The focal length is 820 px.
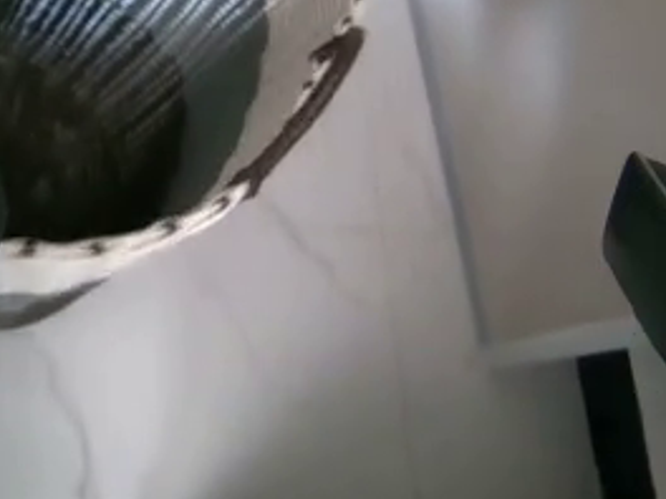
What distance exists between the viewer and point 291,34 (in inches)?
26.92

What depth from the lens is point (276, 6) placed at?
720 millimetres

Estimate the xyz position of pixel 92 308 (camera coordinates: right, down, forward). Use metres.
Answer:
(-0.267, 0.065, 0.878)

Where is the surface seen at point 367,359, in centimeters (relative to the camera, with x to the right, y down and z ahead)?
(4.1, 14.3, 109.1)

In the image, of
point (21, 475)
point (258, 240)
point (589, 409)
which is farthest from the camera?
point (589, 409)

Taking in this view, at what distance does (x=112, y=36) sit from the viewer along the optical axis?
82.5cm

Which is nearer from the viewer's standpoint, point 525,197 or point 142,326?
point 142,326

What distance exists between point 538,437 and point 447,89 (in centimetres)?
53.8

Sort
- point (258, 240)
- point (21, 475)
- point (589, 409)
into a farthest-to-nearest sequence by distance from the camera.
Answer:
point (589, 409)
point (258, 240)
point (21, 475)

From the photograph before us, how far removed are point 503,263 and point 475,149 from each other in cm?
17.4

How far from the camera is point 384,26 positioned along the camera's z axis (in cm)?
127.0

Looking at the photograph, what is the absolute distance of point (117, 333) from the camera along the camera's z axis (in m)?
0.887

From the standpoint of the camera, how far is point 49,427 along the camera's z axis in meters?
0.821

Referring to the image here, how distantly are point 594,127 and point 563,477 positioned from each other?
52.6 centimetres

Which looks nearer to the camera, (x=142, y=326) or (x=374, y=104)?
(x=142, y=326)

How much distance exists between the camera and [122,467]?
0.859 meters

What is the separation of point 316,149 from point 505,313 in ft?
1.171

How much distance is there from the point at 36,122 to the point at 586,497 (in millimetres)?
960

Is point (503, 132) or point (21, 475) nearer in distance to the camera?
point (21, 475)

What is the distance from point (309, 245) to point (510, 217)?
1.012 feet

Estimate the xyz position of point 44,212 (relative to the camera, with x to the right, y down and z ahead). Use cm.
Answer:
(-31.3, -3.9, 85.0)

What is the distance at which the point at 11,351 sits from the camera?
813 millimetres

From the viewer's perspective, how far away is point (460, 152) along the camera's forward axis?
1247 millimetres
